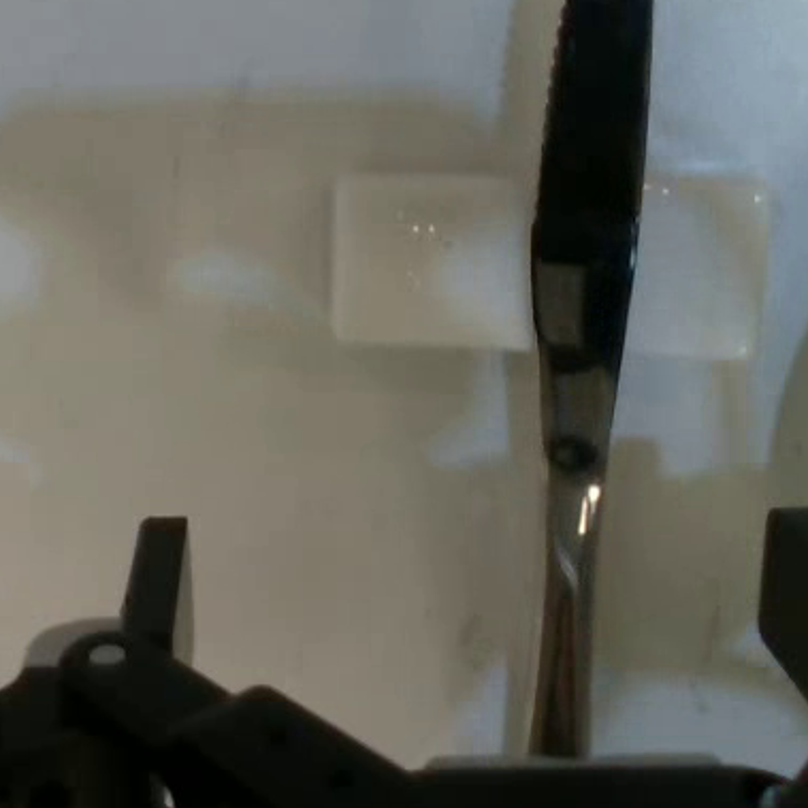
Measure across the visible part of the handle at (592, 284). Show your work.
True span: about 1.6 cm
Edges: (531, 278), (631, 288)
Span in the image = sqrt((631 - 531)^2 + (288 - 278)^2) = 100 px
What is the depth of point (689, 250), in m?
0.220
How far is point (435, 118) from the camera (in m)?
0.237
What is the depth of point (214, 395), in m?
0.254
